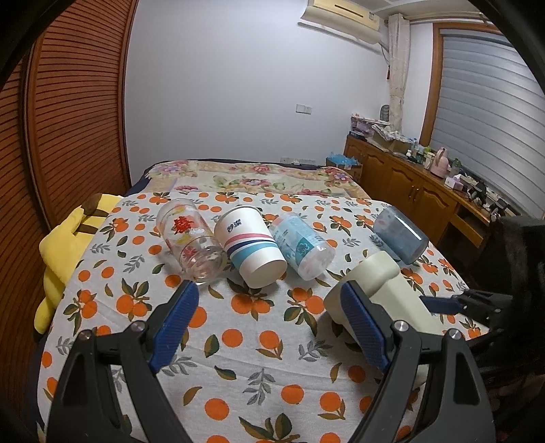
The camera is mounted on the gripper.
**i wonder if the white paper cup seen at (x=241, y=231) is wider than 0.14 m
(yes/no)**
no

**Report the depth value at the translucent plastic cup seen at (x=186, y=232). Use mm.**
224 mm

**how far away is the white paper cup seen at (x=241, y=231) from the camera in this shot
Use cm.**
23.8 cm

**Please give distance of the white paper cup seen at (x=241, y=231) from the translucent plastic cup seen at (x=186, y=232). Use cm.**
6.4 cm

